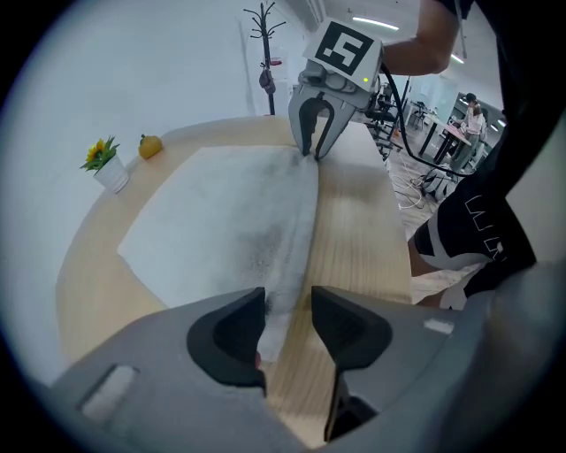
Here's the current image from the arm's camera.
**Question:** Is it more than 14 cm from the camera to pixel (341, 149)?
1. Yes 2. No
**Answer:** 1. Yes

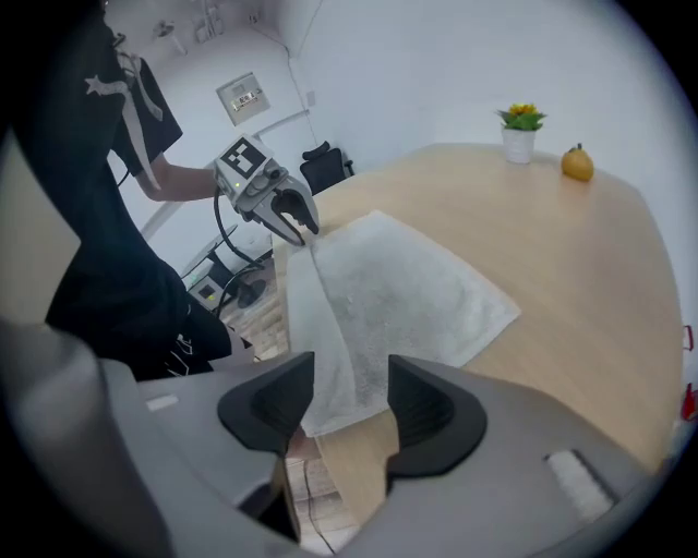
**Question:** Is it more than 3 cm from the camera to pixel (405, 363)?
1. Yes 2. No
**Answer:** 1. Yes

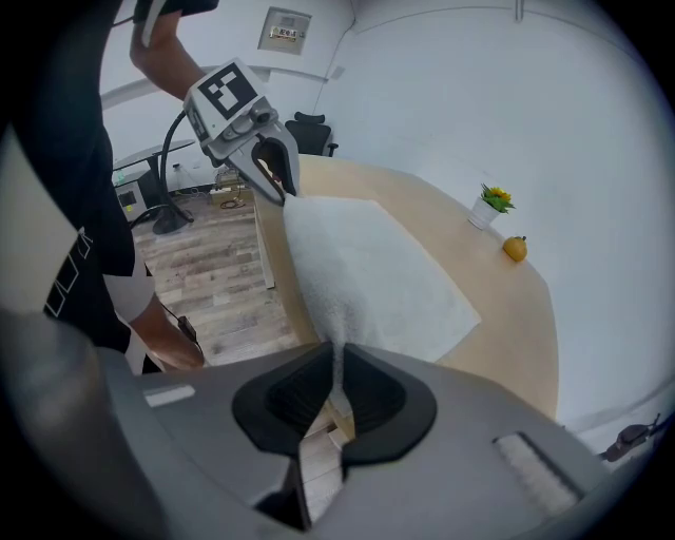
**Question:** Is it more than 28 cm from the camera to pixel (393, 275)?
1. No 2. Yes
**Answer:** 1. No

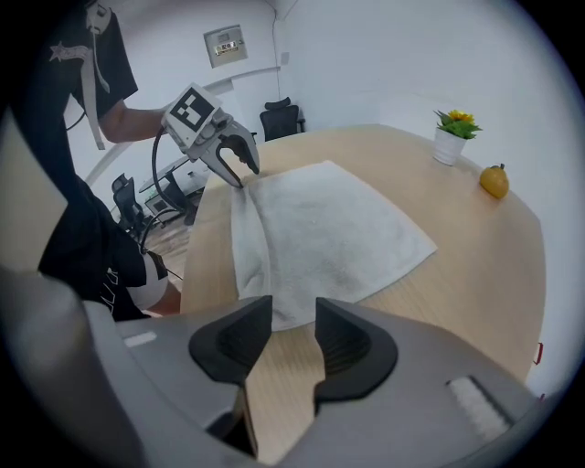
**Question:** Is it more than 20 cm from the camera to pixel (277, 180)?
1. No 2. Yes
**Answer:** 2. Yes

